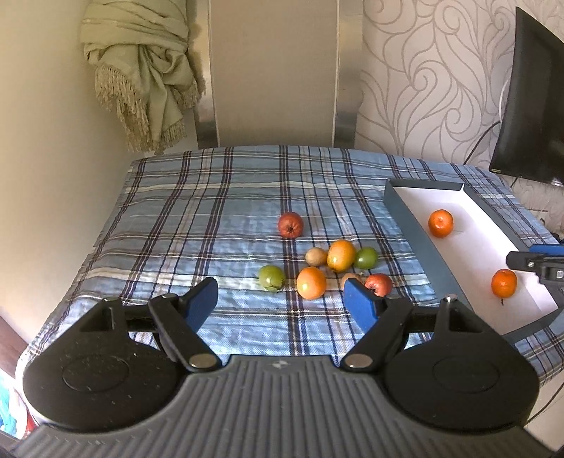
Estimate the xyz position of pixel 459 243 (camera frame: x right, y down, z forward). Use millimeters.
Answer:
(262, 33, 323)

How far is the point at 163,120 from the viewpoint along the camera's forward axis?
1.625ft

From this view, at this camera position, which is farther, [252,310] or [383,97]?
[383,97]

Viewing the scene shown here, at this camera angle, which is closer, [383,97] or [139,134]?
[139,134]

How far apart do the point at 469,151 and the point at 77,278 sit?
1003 millimetres

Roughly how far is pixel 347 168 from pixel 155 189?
1.208 ft

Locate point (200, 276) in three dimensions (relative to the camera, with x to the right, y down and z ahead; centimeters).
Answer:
(-9.4, 6.3, 29.0)

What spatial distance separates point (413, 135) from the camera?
646 mm

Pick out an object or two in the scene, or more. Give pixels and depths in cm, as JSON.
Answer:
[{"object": "shallow white tray", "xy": [409, 225], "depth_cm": 32.5}, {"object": "red fruit", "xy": [290, 225], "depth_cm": 33.3}, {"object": "plaid-covered counter", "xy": [197, 225], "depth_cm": 36.7}]

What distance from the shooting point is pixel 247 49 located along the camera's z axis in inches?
19.43

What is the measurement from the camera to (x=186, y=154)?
49.8cm

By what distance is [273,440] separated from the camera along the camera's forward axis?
37mm

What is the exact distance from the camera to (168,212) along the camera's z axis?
1.288 ft

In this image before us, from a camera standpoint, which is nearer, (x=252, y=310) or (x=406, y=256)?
(x=252, y=310)

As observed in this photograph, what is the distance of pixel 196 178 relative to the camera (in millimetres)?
475

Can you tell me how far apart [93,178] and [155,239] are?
0.810ft

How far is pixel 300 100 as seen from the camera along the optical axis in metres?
0.563

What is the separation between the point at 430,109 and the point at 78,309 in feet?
2.799
